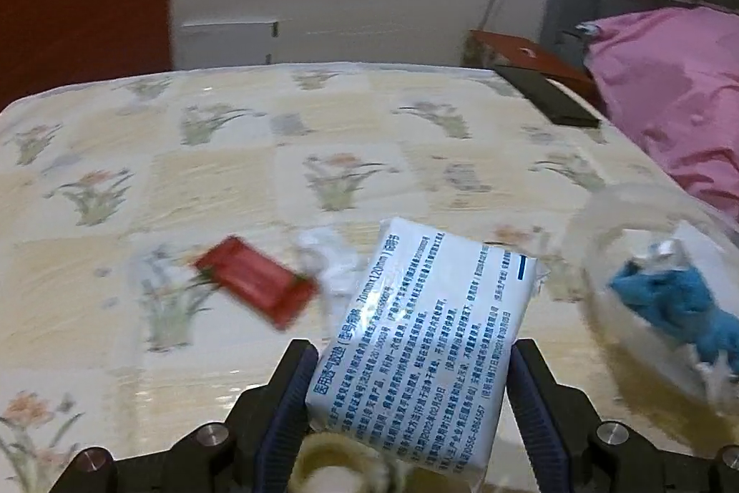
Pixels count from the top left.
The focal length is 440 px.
Camera depth of the white printed packet @ (411, 375) relative to the pink cover @ (737, 113): closer.
With the pink cover @ (737, 113) as the reference, the white printed packet @ (411, 375) lies to the left in the picture.
In this shot, the vertical image direction of the white printed packet @ (411, 375) with respect to the red packet @ (256, 278) is down.
If the red packet @ (256, 278) were picked up and set down at the pink cover @ (737, 113), it would have traveled across the image to the right.
Relative to the white printed packet @ (411, 375), the red packet @ (256, 278) in camera depth is farther.
The white printed packet @ (411, 375) is the target; the vertical direction the pink cover @ (737, 113) needs to travel in the image is down.
